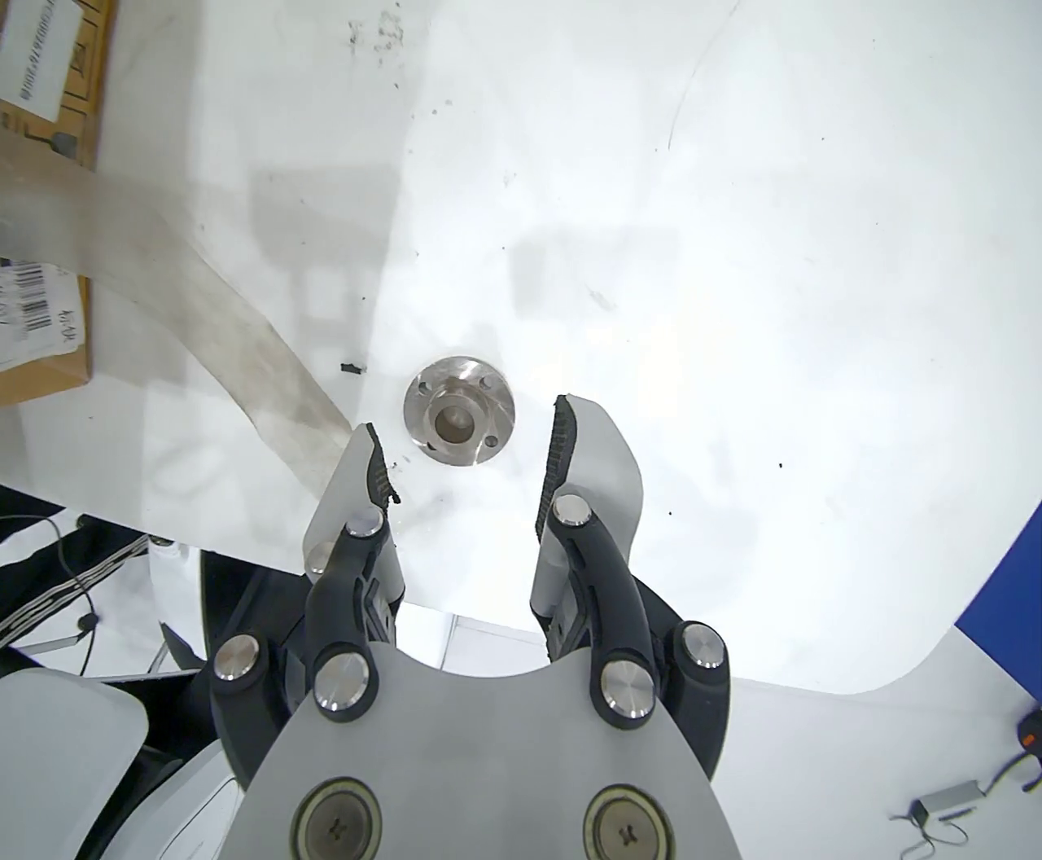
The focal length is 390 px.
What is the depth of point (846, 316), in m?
0.17
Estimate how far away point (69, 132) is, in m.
0.16
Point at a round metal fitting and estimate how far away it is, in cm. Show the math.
Pixel: (457, 410)
Edge pixels: (435, 362), (484, 460)
Size in pixels = sqrt((484 - 435)^2 + (460 - 362)^2) = 110 px
Actual size: about 5.5 cm
Depth = focal length * actual size / size in pixels = 390 * 5.5 / 110 = 19.5 cm
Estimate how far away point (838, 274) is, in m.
0.16
